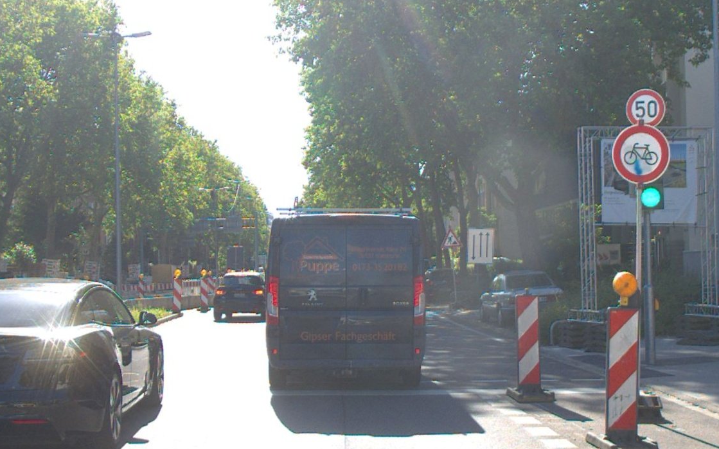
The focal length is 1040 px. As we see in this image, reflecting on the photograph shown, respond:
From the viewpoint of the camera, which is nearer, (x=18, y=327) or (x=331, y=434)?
(x=18, y=327)

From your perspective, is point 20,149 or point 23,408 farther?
point 20,149

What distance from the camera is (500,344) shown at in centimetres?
2109

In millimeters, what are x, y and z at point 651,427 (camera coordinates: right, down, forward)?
(2825, 1868, 9982)

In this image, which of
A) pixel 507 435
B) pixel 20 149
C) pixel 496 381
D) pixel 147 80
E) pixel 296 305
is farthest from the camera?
pixel 147 80

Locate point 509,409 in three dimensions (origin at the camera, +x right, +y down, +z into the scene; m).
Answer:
(1.64, 1.94, 11.33)

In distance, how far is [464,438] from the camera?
30.7 feet

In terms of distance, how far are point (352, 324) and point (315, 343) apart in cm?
51

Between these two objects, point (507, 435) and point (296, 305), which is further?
point (296, 305)

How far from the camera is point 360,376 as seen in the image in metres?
12.5

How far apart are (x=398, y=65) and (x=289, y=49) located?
6022 millimetres

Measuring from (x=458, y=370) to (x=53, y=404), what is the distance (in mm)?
8843

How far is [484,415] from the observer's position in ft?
35.1

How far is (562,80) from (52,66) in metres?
34.8

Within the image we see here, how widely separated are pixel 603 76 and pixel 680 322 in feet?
47.5

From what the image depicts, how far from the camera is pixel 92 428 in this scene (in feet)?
26.3

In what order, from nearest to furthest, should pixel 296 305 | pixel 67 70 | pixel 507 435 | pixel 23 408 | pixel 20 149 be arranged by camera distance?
pixel 23 408 < pixel 507 435 < pixel 296 305 < pixel 67 70 < pixel 20 149

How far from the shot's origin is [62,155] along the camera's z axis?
62.0m

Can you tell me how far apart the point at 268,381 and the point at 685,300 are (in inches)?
458

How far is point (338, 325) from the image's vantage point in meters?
12.6

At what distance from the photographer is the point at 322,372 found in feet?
43.9

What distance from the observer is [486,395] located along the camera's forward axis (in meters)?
12.4

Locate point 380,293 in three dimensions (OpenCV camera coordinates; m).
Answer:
(0.26, 0.80, 12.57)
